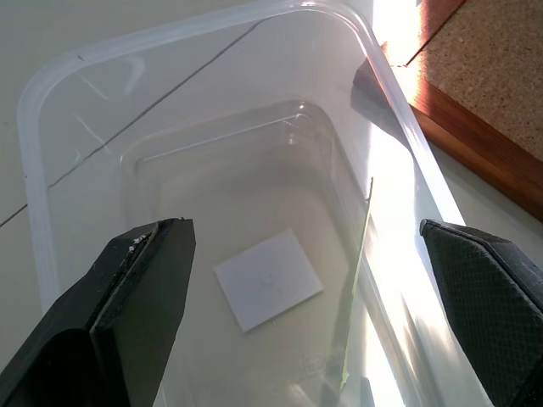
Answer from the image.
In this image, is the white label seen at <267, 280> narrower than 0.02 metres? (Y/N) N
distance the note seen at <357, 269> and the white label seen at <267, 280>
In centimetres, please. 4.3 centimetres
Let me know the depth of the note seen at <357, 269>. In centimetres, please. 16.0 centimetres
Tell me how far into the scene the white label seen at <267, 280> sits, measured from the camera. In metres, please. 0.158 metres
